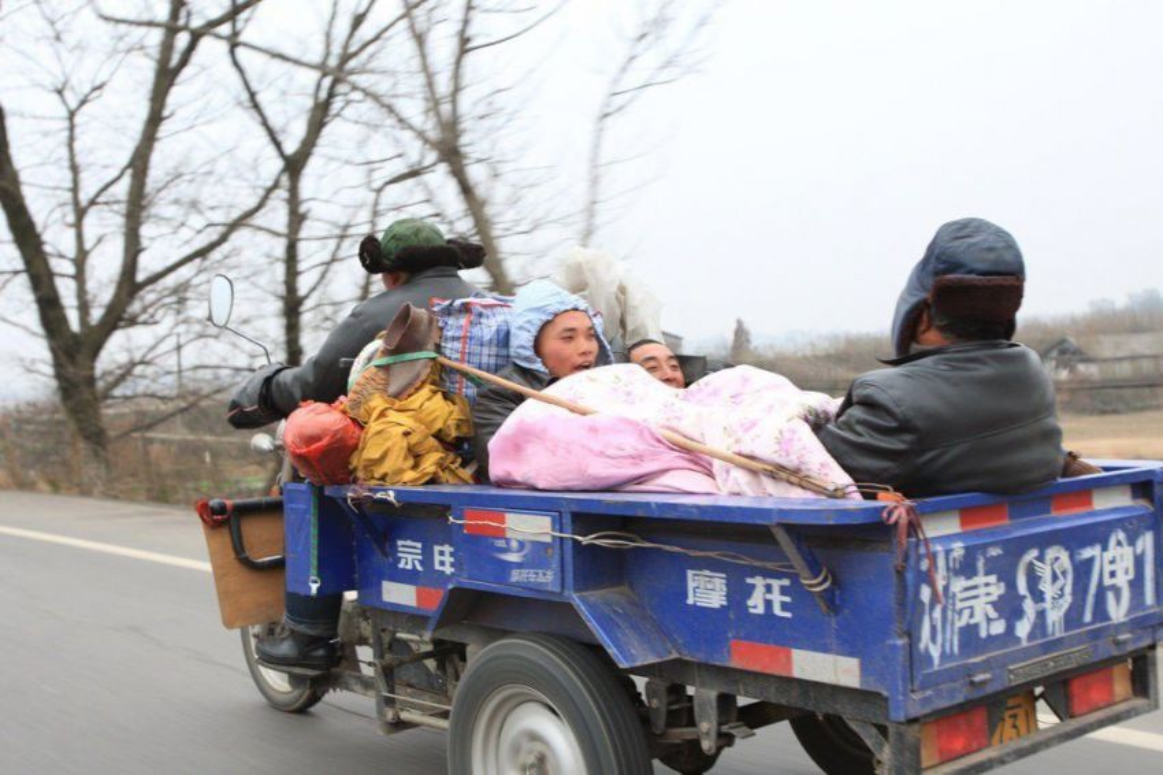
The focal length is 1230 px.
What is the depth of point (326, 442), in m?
4.02
